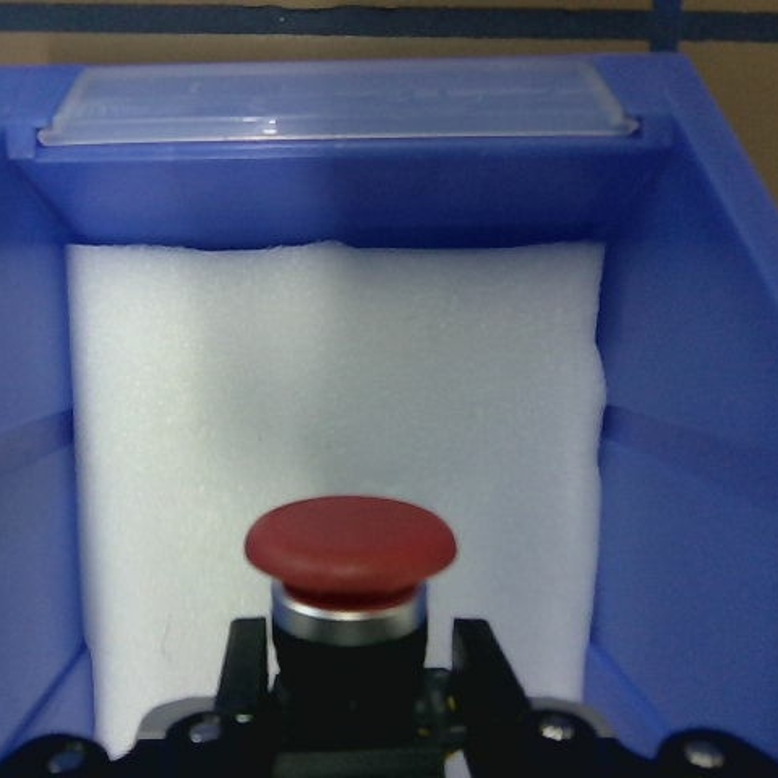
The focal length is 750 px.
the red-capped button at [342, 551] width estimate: 4.0 centimetres.
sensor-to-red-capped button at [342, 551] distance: 13.8 centimetres.
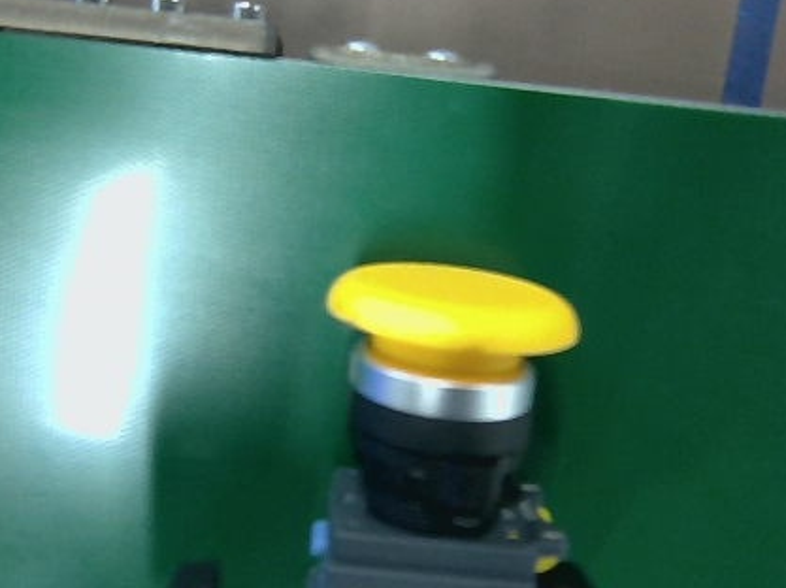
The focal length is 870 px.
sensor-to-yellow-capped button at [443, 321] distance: 13.9 centimetres.
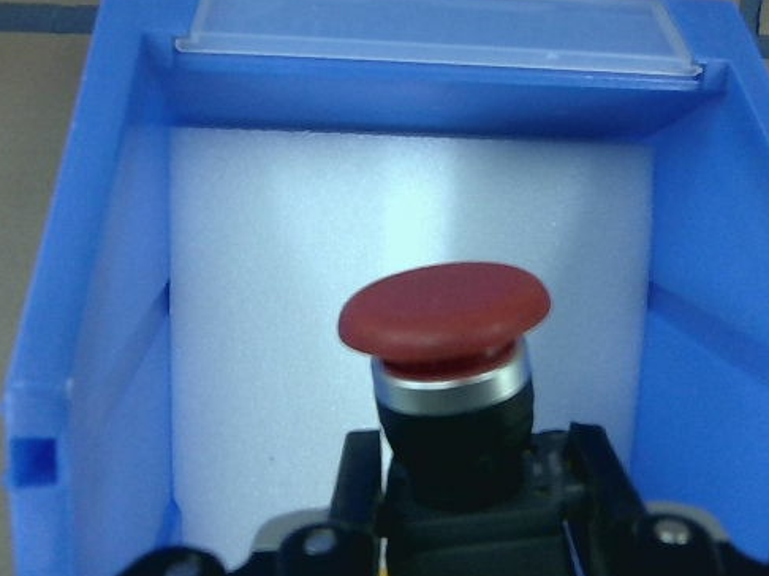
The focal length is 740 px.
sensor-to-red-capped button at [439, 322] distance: 13.3 centimetres.
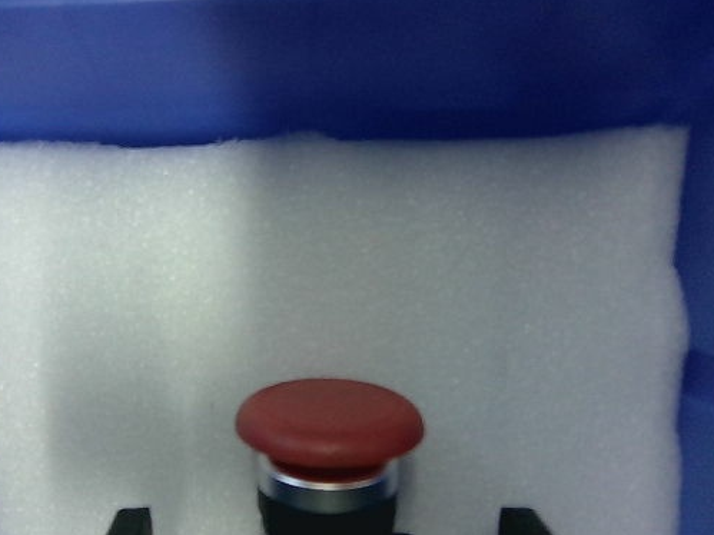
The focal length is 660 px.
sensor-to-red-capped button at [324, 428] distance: 12.8 centimetres.
